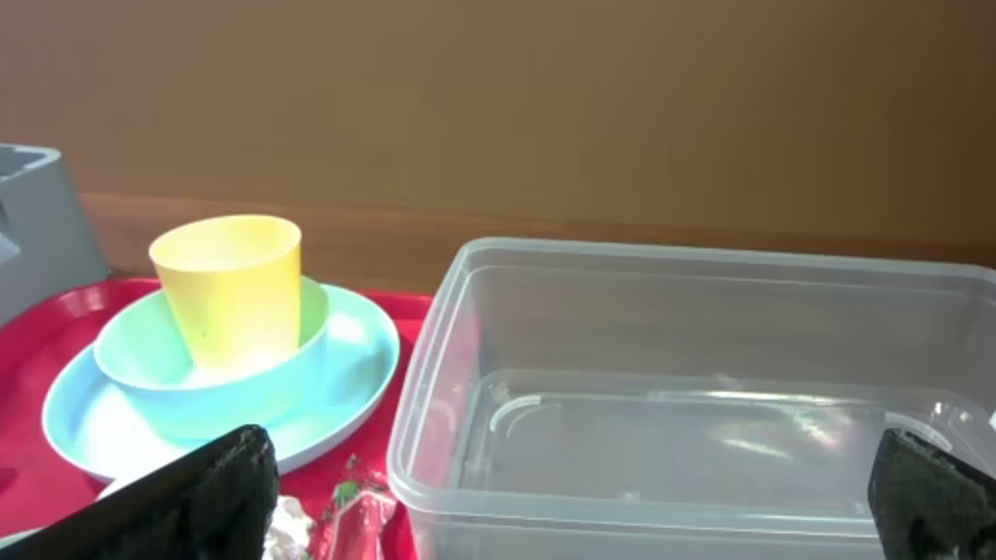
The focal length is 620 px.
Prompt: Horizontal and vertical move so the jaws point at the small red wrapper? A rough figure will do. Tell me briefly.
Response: Jog 104 millimeters left and 163 millimeters down.

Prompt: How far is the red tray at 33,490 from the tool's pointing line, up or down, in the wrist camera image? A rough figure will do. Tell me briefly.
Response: 167 millimeters down relative to the gripper axis.

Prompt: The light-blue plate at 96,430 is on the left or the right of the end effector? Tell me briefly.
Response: I'd say left.

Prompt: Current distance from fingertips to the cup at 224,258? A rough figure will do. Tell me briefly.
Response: That's about 315 millimeters.

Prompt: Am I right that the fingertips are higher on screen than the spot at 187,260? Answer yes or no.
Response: No.

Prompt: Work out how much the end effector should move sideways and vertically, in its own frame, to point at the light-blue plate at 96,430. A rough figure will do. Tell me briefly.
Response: Move 252 millimeters left and 159 millimeters down.

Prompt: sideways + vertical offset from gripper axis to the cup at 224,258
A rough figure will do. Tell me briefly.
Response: You'd move 195 millimeters left and 86 millimeters down.

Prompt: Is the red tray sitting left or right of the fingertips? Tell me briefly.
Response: left

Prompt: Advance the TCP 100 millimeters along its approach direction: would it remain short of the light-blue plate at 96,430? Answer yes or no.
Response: Yes.

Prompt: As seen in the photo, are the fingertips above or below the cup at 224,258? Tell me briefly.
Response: The fingertips appear below the cup at 224,258 in the photo.

